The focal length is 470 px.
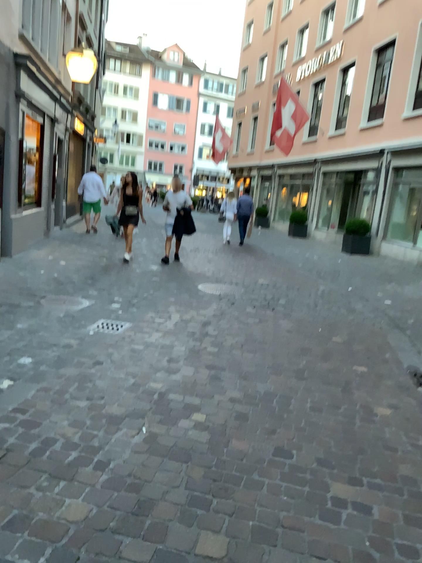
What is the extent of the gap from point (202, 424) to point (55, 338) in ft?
5.53

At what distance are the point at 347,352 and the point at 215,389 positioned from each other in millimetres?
1581

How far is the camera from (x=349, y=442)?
8.43 ft

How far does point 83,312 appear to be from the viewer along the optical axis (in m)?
4.57

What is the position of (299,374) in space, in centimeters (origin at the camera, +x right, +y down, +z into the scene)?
(66, 74, 350)

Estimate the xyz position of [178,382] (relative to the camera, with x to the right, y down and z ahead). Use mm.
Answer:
(-214, 714, 3117)

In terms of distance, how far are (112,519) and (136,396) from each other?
1.09 metres

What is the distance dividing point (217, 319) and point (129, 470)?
2759mm

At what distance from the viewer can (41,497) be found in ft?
6.11

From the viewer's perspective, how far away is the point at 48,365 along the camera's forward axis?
319 centimetres

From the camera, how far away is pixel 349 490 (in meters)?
2.12

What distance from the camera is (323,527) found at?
185 cm

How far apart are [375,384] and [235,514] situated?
76.7 inches

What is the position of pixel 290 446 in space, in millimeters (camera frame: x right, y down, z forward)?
(417, 892, 2445)

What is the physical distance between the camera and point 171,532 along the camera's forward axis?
1.75 m

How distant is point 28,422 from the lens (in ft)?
7.95

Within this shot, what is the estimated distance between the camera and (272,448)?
240cm
